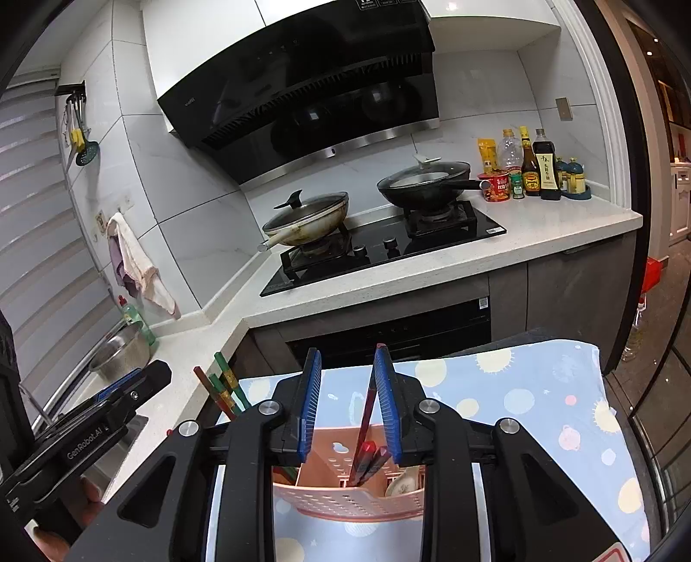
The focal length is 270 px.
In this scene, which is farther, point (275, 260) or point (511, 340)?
point (275, 260)

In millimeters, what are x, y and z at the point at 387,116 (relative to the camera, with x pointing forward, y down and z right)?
(838, -647, 150)

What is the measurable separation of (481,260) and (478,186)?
0.576ft

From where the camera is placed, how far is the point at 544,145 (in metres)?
0.639

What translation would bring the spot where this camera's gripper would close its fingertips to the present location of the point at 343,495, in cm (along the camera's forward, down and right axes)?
(4.8, 13.6, -0.4)

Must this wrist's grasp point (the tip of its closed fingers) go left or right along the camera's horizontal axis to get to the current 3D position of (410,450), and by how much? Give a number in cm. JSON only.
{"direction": "right", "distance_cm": 1.7}

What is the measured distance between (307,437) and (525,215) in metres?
0.891

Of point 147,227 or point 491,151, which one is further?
point 491,151

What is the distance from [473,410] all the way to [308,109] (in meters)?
0.997

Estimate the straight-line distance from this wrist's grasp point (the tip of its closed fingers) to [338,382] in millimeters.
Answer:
349

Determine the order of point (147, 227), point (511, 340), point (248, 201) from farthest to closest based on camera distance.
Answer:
1. point (248, 201)
2. point (147, 227)
3. point (511, 340)

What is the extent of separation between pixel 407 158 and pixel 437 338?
2.421 feet

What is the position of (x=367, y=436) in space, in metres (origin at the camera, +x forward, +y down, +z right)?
(0.220, 0.134, 0.019)

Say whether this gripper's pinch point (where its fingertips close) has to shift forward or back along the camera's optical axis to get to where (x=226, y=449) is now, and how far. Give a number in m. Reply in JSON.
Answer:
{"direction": "back", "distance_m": 0.065}

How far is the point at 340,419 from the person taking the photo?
39.3 centimetres

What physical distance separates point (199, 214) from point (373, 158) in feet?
2.348

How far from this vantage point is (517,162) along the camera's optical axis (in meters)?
0.840

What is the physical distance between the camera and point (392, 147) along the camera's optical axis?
3.227 feet

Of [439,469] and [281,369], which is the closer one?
[439,469]

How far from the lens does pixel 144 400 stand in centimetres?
11.9

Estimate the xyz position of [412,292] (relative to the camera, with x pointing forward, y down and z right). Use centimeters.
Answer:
(64.3, 0.6, 15.9)

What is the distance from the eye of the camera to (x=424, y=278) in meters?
0.611

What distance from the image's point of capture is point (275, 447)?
66mm

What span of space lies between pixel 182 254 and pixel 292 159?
1.897 ft

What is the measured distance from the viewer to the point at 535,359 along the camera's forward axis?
0.345 meters

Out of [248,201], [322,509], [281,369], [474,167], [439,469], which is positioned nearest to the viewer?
[439,469]

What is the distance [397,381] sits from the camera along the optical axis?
95mm
